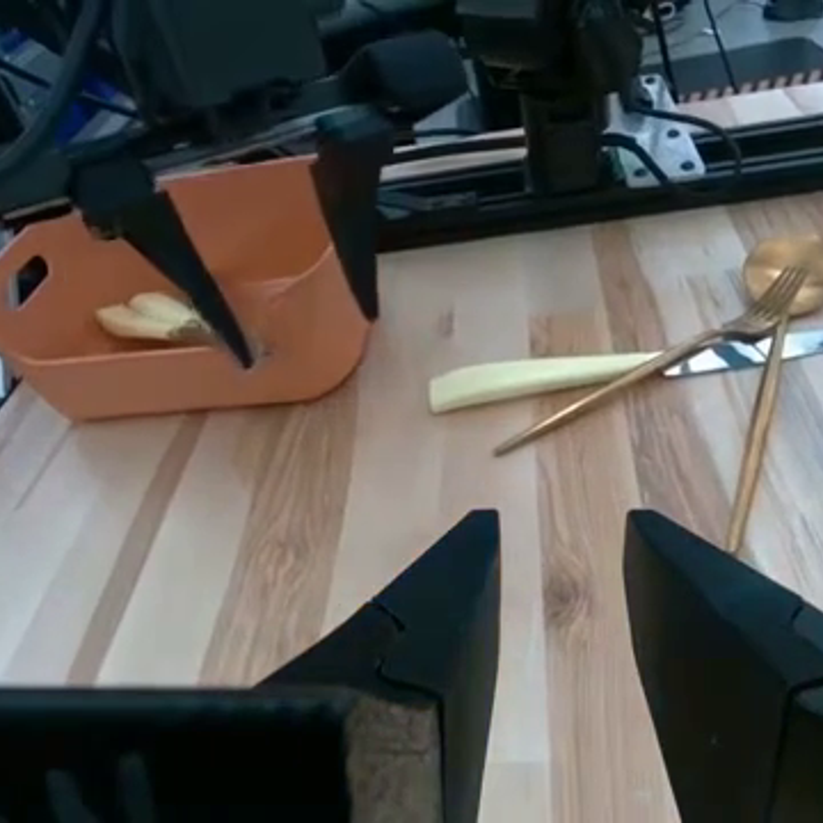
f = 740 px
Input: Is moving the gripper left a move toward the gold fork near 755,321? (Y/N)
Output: N
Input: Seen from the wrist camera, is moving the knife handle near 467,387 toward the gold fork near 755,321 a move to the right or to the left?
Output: right
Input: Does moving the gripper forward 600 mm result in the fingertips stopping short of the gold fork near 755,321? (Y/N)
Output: N
